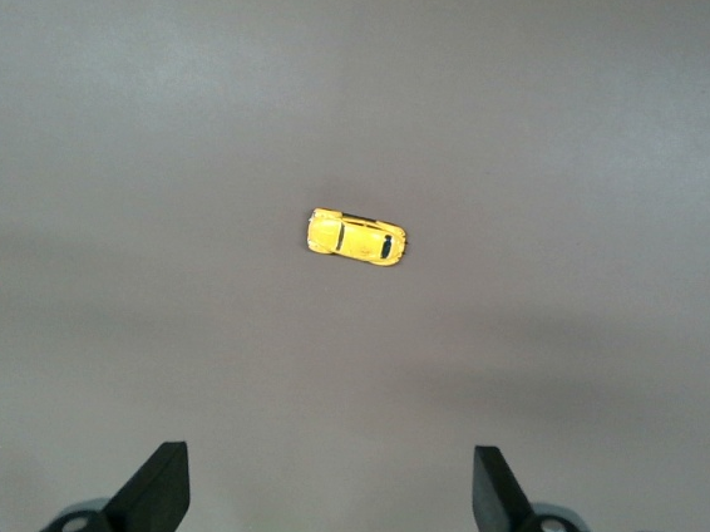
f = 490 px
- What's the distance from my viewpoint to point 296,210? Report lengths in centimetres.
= 54.6
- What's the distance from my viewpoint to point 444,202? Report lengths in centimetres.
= 53.6
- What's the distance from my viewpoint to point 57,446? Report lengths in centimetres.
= 61.5
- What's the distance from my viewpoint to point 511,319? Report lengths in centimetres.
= 55.5
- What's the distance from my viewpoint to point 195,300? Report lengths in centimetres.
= 57.0
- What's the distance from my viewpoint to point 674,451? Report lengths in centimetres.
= 57.4
